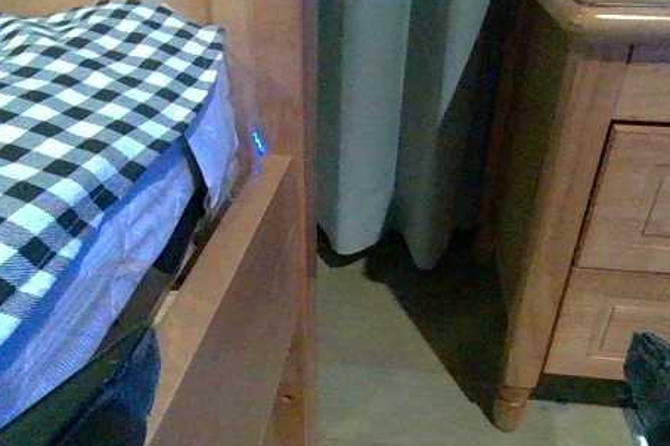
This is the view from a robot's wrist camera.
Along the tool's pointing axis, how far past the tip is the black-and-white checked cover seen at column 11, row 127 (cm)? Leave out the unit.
15.3
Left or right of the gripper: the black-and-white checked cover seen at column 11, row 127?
left
